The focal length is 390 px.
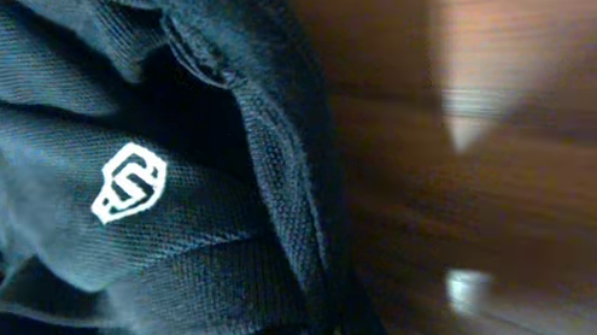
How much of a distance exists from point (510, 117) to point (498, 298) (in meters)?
0.033

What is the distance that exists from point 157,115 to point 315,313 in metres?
0.062

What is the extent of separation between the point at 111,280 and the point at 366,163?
6.9 cm

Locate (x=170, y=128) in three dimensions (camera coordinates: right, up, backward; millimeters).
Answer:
(-31, 10, -98)

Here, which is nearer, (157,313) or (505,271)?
(505,271)

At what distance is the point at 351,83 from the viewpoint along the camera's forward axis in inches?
3.09

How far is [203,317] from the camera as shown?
8.7 centimetres

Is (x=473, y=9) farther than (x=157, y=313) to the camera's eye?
No

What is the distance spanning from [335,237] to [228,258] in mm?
24

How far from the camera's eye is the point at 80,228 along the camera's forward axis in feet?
0.340

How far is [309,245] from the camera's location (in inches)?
3.12

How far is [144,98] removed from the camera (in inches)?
3.89

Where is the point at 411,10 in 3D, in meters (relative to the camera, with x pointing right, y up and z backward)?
(0.020, 0.027, -0.065)

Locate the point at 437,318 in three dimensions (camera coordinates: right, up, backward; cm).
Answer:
(2.9, -3.1, -8.0)

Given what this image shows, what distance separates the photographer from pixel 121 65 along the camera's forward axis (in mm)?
95

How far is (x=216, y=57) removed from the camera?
73 millimetres

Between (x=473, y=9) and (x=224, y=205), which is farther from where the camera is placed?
(x=224, y=205)

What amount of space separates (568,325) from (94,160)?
0.106 meters

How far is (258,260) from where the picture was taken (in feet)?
0.284

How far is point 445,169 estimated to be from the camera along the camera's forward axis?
7.0 centimetres
